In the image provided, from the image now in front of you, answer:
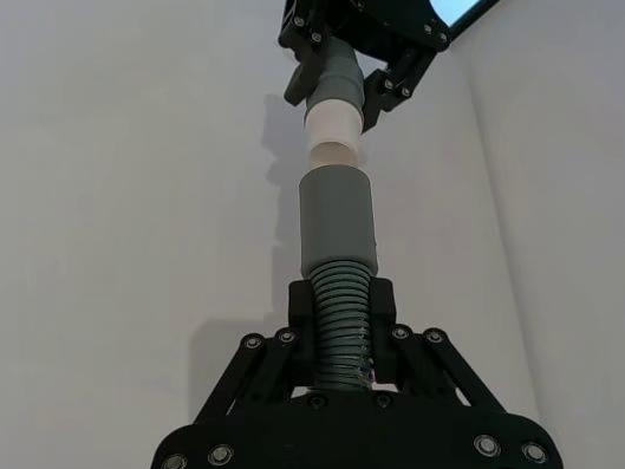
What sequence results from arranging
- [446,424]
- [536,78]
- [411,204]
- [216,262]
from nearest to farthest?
[446,424] < [216,262] < [411,204] < [536,78]

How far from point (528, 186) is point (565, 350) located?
20.9cm

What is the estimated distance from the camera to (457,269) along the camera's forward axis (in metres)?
0.46

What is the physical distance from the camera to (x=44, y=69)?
259mm

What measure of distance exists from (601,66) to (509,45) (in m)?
0.19

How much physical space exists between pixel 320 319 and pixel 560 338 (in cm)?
39.8

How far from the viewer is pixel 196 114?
0.31 metres

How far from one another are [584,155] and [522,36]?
0.27 metres

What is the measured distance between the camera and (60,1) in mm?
293

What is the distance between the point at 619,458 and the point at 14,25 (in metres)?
0.55

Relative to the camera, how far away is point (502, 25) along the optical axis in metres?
0.73

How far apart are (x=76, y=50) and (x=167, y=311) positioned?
0.569ft

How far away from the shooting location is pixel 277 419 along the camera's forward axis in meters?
0.12

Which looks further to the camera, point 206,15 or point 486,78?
point 486,78

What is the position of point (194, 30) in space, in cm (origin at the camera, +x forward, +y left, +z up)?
(35.2, 8.9, 15.5)

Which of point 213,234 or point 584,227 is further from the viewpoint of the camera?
point 584,227

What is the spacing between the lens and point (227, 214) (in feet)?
0.91

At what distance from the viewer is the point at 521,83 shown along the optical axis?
0.65 meters

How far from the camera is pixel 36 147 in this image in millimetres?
230

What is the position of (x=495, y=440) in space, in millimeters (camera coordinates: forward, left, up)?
(107, -43, -48)

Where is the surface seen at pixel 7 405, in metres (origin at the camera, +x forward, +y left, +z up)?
(0.171, 0.112, -0.063)

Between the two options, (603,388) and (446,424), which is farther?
(603,388)

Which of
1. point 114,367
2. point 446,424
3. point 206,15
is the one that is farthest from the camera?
point 206,15
